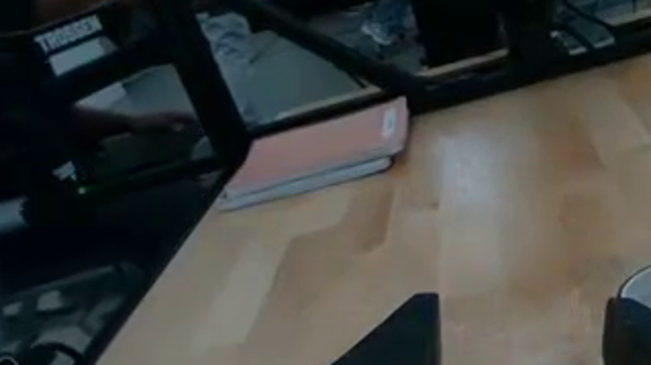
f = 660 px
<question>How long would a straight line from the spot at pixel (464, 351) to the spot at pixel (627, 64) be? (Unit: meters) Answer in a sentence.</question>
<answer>The distance is about 0.426 m.</answer>
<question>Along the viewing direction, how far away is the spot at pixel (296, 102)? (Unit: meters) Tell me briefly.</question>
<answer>Approximately 0.789 m.</answer>
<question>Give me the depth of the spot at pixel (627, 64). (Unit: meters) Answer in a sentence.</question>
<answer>The spot at pixel (627, 64) sits about 0.631 m away.</answer>
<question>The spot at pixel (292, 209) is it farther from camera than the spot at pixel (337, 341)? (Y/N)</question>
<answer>Y</answer>
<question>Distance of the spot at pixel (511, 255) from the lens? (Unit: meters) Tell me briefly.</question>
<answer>Maybe 0.402 m.</answer>
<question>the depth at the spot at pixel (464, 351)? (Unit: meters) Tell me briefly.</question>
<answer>0.340 m or so.</answer>
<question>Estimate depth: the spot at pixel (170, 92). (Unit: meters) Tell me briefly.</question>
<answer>Depth: 0.845 m.</answer>
